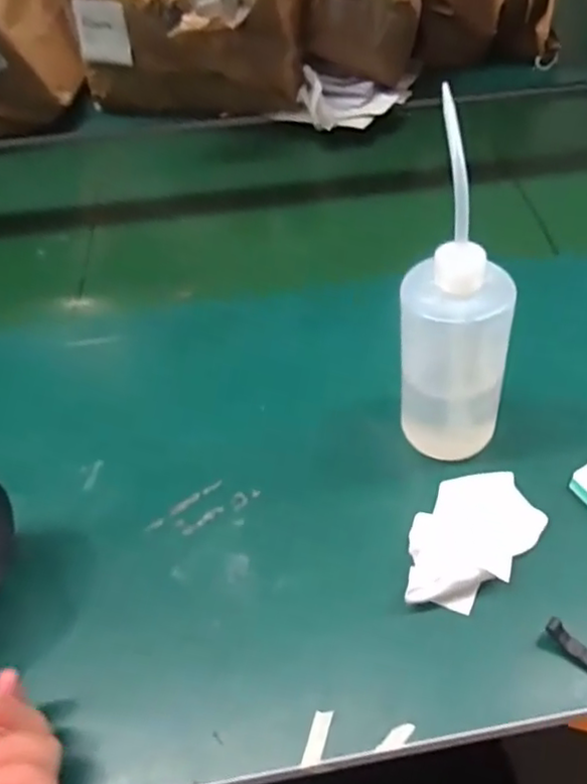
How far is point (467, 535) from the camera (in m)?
0.447
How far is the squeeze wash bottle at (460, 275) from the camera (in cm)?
45.7
